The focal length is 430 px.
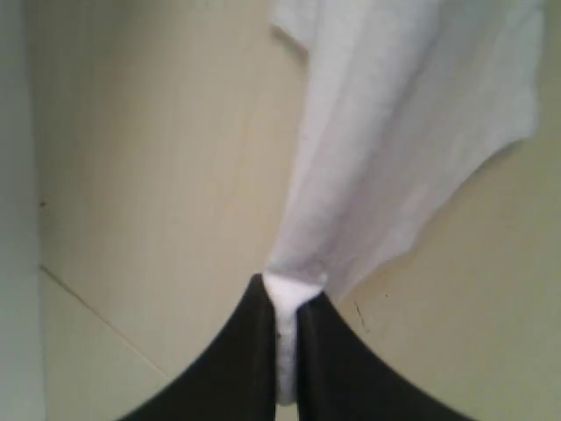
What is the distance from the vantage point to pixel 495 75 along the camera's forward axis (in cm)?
24.4

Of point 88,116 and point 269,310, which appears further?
point 88,116

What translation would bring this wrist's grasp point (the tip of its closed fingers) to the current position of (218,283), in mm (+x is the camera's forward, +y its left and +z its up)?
(326, 64, -64)

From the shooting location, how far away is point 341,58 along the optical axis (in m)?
0.28

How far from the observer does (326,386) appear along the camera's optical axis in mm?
67

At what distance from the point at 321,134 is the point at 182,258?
0.766ft

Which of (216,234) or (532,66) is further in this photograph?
(216,234)

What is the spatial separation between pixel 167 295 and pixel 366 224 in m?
0.29

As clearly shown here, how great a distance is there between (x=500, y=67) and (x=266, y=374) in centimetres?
23.3

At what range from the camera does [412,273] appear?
317 mm

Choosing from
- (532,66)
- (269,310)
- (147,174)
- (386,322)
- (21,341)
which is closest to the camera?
(269,310)

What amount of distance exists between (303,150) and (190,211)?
15.9 centimetres

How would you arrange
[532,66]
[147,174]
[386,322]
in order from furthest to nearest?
[147,174] > [386,322] > [532,66]

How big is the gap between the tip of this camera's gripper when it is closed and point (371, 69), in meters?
0.19

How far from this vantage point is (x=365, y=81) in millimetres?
275

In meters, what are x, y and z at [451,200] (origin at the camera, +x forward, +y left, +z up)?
(0.281, -0.112, -0.006)

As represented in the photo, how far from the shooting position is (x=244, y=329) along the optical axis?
0.284ft

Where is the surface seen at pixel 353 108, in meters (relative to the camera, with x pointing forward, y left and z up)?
(0.286, -0.049, 0.055)

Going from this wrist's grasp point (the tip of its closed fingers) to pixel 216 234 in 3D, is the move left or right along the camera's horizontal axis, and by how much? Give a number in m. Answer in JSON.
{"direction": "left", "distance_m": 0.062}

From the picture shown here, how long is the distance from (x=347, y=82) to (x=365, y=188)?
74 mm

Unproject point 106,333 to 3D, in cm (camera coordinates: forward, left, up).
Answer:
(61.6, 24.4, -20.2)

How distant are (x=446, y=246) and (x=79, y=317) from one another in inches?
22.13

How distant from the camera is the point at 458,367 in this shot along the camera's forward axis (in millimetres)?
321

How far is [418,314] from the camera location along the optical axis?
12.84 inches

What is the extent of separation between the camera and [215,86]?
0.36 meters

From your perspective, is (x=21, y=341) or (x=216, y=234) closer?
(x=216, y=234)

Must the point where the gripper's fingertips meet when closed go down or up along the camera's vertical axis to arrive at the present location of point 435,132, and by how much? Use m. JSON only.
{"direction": "up", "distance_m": 0.069}
